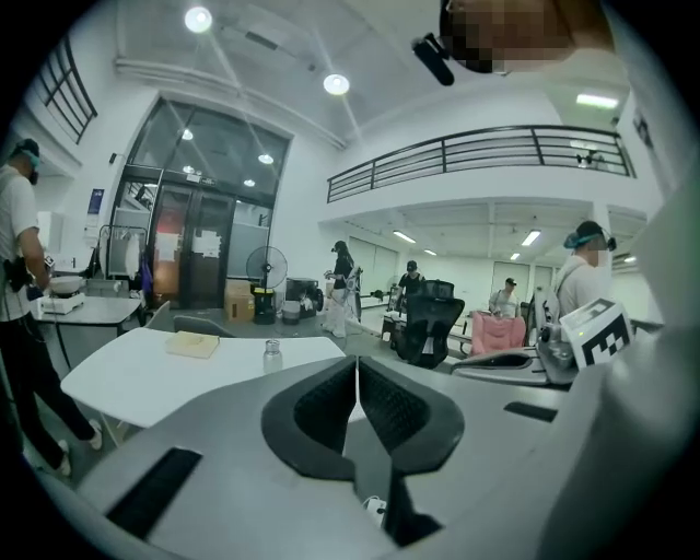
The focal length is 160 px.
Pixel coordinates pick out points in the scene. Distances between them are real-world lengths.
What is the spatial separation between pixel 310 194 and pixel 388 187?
7.497ft

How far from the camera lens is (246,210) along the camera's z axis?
3314 millimetres

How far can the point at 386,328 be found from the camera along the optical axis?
114.02 inches

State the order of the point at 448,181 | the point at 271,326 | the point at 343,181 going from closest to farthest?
the point at 448,181, the point at 271,326, the point at 343,181

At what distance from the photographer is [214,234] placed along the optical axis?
112.86 inches

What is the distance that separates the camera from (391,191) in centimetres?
281.2

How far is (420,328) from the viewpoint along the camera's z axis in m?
1.38

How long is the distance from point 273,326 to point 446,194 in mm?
3730

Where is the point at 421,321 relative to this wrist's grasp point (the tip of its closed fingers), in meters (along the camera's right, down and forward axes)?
(0.581, 0.326, 1.251)

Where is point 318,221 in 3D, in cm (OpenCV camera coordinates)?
(-97.7, -156.0, 437.4)

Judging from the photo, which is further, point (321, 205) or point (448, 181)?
point (321, 205)

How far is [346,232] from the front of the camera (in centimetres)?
520.0

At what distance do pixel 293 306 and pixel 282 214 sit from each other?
2.25m

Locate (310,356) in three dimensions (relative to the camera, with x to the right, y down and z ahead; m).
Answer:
(-0.212, 0.378, 0.737)

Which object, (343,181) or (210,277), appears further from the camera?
(343,181)

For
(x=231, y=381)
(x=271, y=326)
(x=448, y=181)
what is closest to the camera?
(x=231, y=381)

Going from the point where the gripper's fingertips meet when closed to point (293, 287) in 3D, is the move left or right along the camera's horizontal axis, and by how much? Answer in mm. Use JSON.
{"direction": "left", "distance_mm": 1334}

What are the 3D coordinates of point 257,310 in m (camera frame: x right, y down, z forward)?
(-2.063, 0.692, 3.201)

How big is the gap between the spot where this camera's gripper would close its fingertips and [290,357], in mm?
731

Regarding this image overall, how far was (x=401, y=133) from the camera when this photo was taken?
2.87 metres

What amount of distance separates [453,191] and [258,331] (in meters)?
3.87

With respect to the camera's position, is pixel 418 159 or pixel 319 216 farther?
pixel 319 216

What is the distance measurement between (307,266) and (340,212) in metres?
1.67

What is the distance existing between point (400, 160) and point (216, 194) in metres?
3.95

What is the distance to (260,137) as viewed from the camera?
3.09 meters

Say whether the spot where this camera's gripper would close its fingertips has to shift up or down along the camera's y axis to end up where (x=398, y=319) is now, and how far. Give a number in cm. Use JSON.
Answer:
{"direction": "down", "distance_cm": 65.9}

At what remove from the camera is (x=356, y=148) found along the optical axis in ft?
12.60
